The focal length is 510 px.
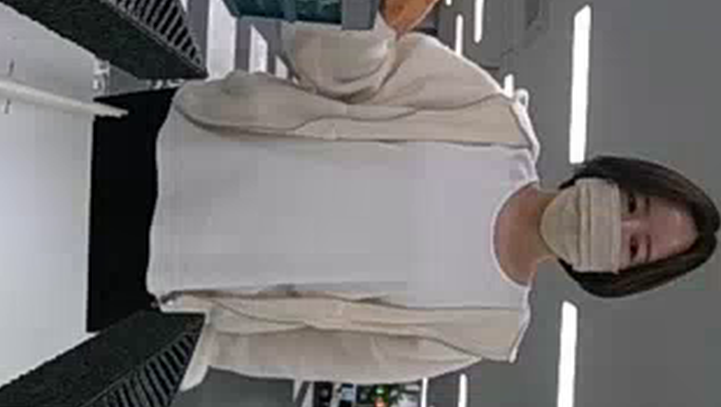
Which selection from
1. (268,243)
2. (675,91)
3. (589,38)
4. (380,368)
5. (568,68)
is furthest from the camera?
(568,68)

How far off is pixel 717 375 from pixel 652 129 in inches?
56.06

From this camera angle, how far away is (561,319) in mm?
4254

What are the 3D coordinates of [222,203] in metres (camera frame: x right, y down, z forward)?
(-0.190, 0.000, 0.706)

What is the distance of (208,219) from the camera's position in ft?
2.31

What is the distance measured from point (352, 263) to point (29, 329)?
1.262 feet

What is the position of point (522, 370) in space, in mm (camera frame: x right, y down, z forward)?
(1737, 1797, 5361)

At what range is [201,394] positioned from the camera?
10.481 feet

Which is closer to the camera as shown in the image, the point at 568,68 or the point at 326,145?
the point at 326,145

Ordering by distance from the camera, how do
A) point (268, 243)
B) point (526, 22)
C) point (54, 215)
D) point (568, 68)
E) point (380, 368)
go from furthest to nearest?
point (526, 22)
point (568, 68)
point (380, 368)
point (268, 243)
point (54, 215)

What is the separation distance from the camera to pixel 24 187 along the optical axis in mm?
517

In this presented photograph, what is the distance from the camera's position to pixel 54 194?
565 mm

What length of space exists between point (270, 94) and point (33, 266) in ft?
1.18

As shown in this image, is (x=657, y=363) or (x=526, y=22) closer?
(x=657, y=363)

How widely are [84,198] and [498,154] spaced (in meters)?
0.57

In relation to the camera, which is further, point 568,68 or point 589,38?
point 568,68

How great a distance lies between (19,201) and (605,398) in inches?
147.60

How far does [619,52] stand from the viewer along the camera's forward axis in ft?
11.15

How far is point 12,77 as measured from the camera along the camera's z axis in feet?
1.67

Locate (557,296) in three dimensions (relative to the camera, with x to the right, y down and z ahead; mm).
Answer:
(1742, 823, 4406)

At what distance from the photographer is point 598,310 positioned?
3548mm

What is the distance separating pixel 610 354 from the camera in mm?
3332

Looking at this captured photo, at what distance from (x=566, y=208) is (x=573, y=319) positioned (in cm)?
366.5
